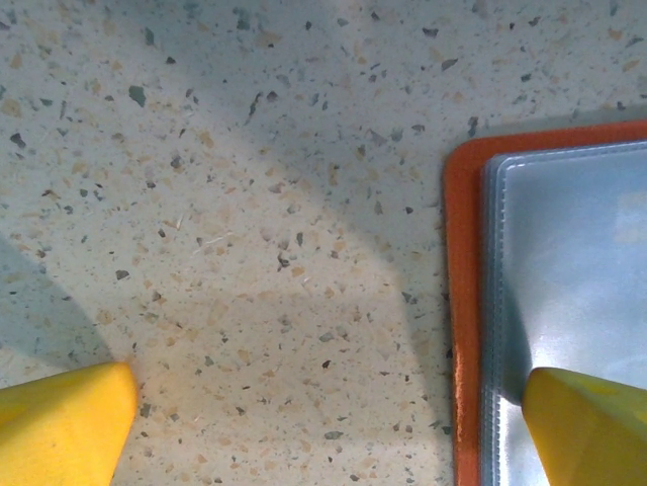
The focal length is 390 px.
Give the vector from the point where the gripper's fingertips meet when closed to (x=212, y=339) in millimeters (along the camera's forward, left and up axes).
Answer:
(2, 28, 11)

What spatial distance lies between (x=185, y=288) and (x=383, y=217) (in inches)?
1.93

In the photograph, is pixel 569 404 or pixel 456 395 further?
pixel 456 395

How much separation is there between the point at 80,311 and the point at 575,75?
12.5 centimetres

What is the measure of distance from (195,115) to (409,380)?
0.080 metres

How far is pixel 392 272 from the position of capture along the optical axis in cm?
9.3

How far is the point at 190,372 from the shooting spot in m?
0.096

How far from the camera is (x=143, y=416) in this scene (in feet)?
0.321

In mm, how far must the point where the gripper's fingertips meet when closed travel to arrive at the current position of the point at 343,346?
10

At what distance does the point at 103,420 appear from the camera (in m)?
0.082

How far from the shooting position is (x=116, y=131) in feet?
0.278

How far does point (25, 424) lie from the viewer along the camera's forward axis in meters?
0.063

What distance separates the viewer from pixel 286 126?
8.6 centimetres

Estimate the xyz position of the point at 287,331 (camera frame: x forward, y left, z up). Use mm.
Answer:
(95, 9, -21)

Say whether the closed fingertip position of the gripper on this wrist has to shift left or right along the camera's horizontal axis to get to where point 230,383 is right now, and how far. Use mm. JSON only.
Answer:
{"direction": "left", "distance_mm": 24}

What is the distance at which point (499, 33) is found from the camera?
84mm

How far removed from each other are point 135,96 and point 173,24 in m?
0.017

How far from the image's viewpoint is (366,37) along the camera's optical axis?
8.3 cm

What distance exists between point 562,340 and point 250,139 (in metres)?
0.088

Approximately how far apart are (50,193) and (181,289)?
0.035 m

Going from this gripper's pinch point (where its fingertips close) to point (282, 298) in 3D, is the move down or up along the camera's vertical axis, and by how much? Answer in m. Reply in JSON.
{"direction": "up", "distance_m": 0.021}

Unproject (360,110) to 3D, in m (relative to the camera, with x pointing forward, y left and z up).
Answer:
(0.086, -0.008, 0.029)

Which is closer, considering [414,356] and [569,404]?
[569,404]

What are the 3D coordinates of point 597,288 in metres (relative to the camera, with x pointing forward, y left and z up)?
(0.093, -0.065, -0.011)
